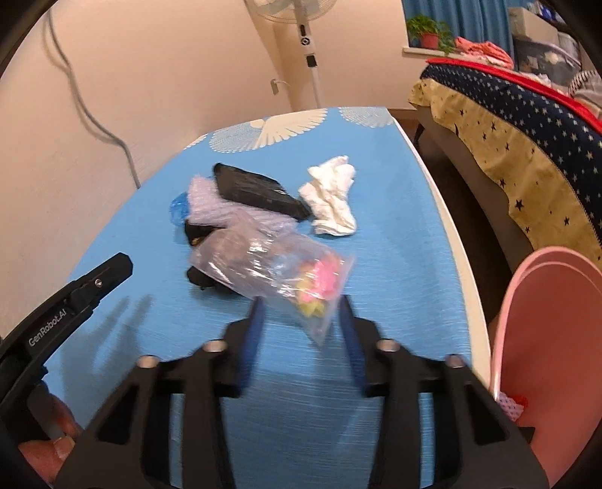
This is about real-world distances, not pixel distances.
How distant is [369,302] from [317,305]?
0.115ft

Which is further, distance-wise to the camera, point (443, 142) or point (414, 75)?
point (414, 75)

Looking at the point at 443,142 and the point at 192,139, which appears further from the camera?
the point at 443,142

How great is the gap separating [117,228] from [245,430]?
0.335 meters

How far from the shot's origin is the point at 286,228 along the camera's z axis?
0.592 ft

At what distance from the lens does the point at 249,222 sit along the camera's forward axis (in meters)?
0.149

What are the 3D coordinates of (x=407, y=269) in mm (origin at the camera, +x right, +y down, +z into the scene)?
(72, 15, 144)

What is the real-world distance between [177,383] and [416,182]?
228 millimetres

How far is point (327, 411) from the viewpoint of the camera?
9.9 centimetres

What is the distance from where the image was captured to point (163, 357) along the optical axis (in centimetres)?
13.5

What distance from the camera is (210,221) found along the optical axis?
14.5 centimetres

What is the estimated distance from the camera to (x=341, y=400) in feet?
0.336

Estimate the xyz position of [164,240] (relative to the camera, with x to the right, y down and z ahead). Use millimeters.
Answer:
(-158, -8, 235)

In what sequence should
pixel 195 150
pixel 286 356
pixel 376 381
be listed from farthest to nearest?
pixel 195 150 > pixel 286 356 > pixel 376 381

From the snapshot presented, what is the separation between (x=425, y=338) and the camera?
0.109 meters

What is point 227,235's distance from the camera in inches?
5.27

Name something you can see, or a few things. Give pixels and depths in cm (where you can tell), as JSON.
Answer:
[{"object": "white tissue", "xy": [333, 199], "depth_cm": 19.6}, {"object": "starred blanket", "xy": [527, 131]}, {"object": "black wrapper", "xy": [256, 192], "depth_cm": 18.5}, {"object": "pink bin", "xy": [545, 338]}]

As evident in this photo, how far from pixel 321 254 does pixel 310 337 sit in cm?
5.3
